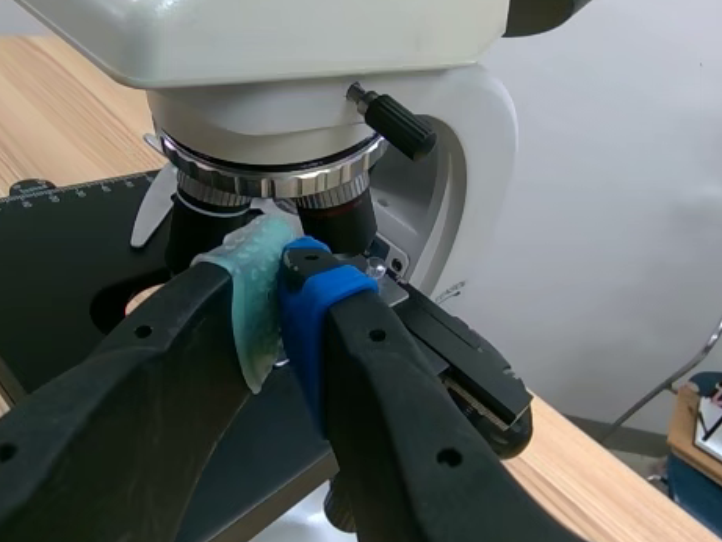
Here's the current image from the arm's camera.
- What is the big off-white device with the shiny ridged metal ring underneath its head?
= It is a microscope.
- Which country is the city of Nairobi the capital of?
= Nairobi is the capital of Kenya.
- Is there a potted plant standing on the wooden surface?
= No, none is visible.
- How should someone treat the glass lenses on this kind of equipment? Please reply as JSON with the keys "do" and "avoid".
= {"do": "Wipe gently with clean lens paper", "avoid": "Touching the glass with fingers or bumping it against a slide"}
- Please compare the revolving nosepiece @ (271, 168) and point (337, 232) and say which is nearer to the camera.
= revolving nosepiece @ (271, 168)
